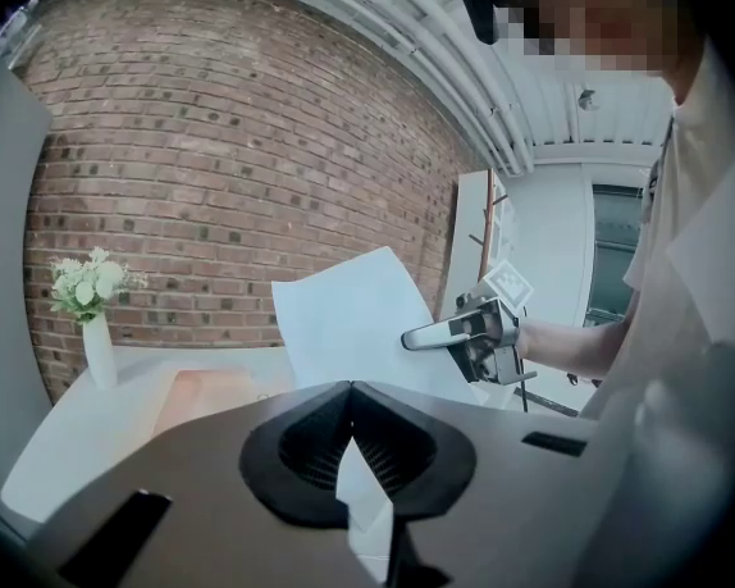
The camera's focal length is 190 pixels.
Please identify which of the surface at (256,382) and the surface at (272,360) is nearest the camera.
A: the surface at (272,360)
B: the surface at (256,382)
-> B
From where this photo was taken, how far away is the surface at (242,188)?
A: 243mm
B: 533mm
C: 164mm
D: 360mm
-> B
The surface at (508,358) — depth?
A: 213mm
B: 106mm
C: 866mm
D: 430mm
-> A
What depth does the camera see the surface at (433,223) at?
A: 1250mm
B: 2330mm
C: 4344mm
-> A
